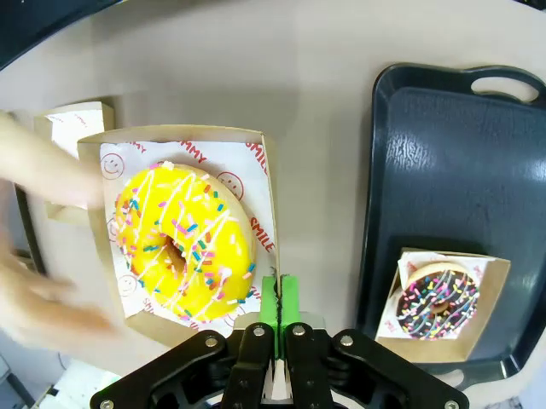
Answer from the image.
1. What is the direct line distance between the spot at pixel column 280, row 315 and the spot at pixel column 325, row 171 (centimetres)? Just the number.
19.9
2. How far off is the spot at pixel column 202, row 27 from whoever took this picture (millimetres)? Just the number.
263
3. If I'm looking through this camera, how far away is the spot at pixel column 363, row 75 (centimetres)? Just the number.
25.9
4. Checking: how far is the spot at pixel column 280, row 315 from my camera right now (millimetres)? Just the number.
117
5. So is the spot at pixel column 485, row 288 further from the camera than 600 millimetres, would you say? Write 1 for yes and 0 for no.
0
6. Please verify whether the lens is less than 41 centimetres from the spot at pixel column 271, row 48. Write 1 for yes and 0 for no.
1
